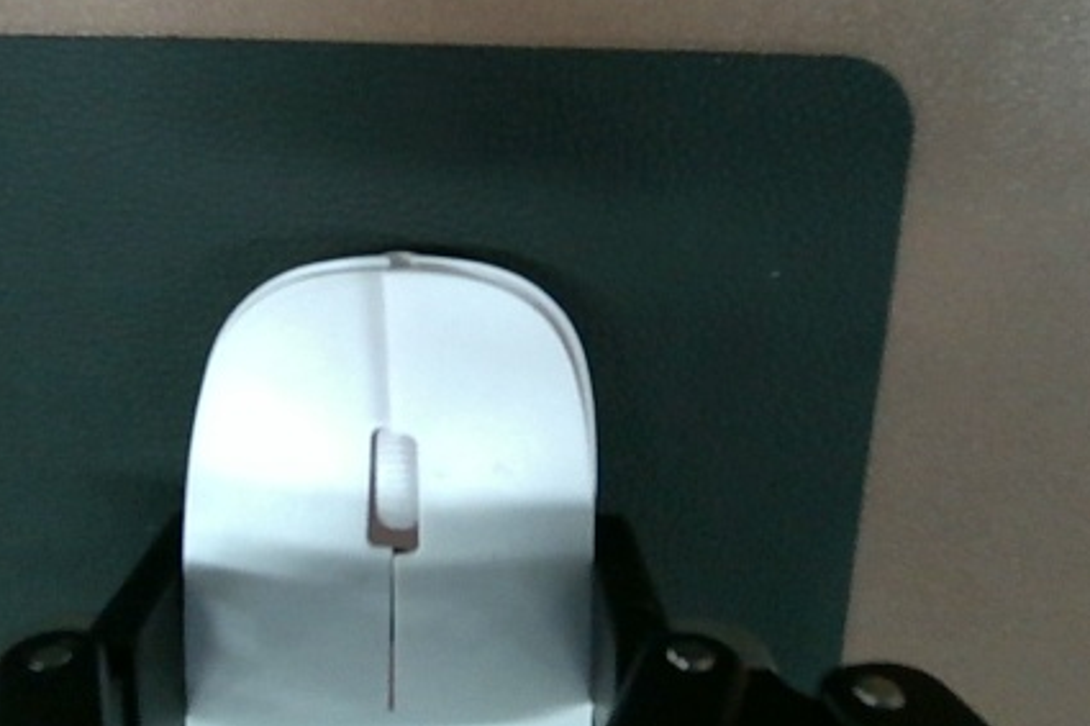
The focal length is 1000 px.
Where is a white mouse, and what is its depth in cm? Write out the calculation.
Location: (391, 486)
Opposite edges: (185, 540), (591, 540)
Size in pixels = 591 − 185 = 406 px
Real size ≈ 5.5 cm
Depth = focal length × real size ÷ size in pixels = 1000 × 5.5 ÷ 406 = 13.5 cm
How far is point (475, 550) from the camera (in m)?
0.132
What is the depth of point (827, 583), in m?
0.162
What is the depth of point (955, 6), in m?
0.141
